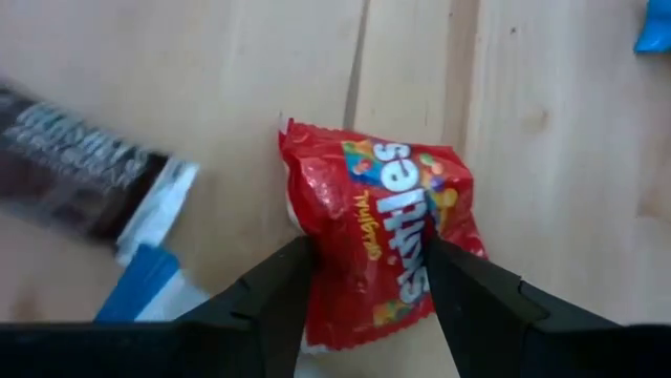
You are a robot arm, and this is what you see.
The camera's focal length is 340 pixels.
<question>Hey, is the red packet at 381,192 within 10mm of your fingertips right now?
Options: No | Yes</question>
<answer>No</answer>
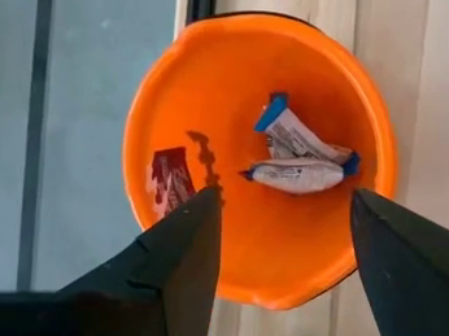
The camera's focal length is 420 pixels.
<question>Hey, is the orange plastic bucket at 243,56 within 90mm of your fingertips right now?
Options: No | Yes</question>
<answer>No</answer>
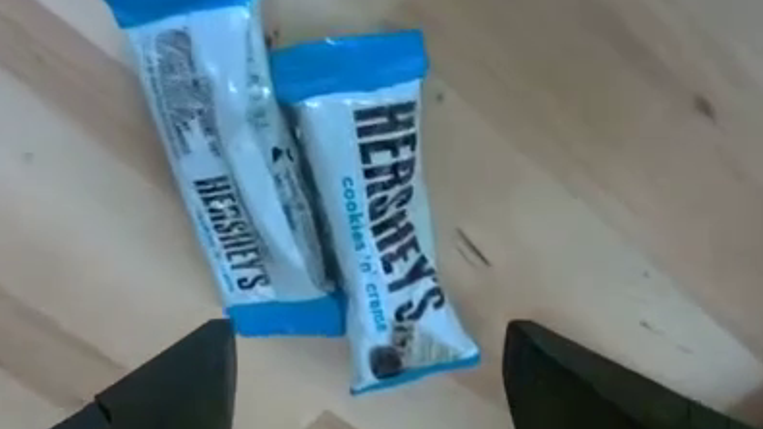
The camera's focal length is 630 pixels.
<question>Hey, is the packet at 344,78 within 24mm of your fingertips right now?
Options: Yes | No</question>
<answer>No</answer>
